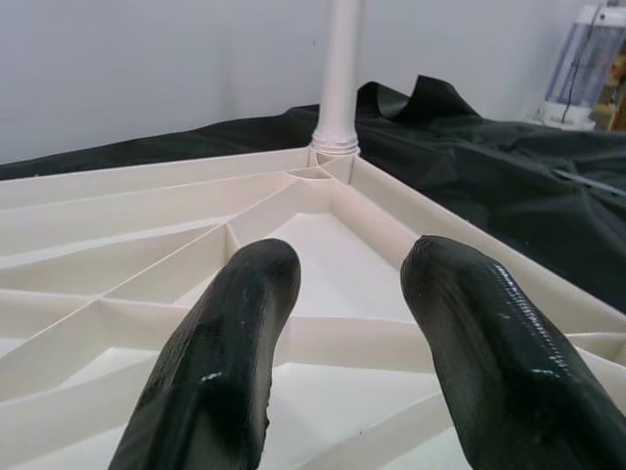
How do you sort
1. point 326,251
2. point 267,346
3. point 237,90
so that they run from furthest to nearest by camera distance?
point 237,90 → point 326,251 → point 267,346

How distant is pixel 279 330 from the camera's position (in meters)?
0.086

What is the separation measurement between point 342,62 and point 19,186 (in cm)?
28.0

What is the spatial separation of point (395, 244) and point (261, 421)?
0.702 ft

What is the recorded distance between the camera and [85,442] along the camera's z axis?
0.511 ft

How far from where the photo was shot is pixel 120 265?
236 millimetres

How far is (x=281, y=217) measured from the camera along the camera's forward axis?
317 mm

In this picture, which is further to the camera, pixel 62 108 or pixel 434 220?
pixel 62 108

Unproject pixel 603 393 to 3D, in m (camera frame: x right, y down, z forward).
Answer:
(0.040, 0.021, 0.057)

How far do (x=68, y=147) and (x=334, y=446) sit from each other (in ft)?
1.593

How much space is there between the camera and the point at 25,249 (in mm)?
255

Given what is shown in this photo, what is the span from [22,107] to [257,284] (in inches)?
19.83

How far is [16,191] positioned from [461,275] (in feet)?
1.088

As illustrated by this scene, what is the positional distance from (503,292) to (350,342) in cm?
13.7

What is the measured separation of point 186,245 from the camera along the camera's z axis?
239 millimetres

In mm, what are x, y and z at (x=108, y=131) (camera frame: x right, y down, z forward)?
(-262, -134, 500)

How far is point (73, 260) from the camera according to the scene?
9.15 inches

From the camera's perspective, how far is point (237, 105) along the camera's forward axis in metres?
0.593

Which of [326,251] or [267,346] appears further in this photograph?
[326,251]

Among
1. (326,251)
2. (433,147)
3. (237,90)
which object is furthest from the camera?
(237,90)

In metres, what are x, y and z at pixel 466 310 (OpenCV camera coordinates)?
(0.025, 0.012, 0.069)

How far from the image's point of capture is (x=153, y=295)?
221 millimetres

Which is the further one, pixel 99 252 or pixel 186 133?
pixel 186 133
